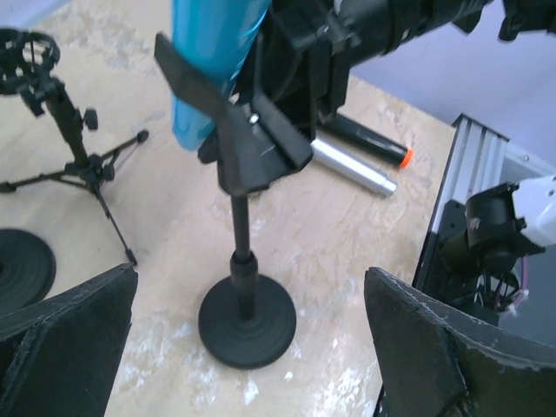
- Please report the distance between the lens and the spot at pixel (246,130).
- 16.5 centimetres
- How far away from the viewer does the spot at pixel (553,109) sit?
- 62.2 centimetres
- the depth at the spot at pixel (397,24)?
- 20.7 centimetres
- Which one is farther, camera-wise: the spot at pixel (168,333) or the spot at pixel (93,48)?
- the spot at pixel (93,48)
